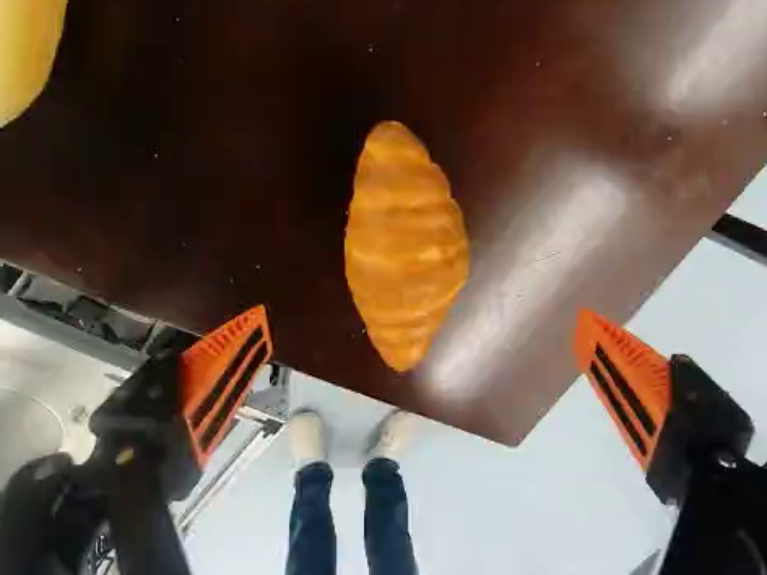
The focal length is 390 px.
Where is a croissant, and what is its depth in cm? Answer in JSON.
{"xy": [408, 255], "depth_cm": 18.7}
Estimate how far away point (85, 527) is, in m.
0.104
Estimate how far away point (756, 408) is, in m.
1.698
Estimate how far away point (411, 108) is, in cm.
20.2
